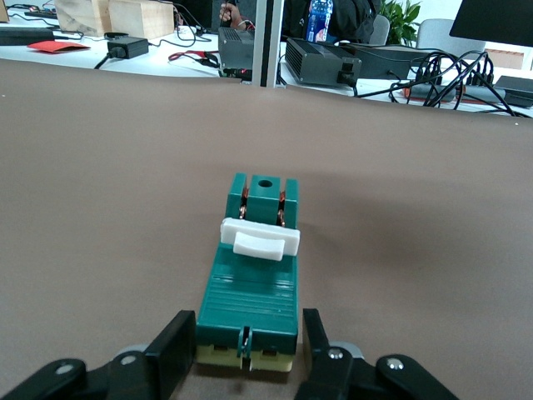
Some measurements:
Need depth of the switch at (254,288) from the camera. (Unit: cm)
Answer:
Close to 14.7 centimetres.
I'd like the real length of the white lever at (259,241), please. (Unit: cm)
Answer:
Roughly 3.6 centimetres at its longest.
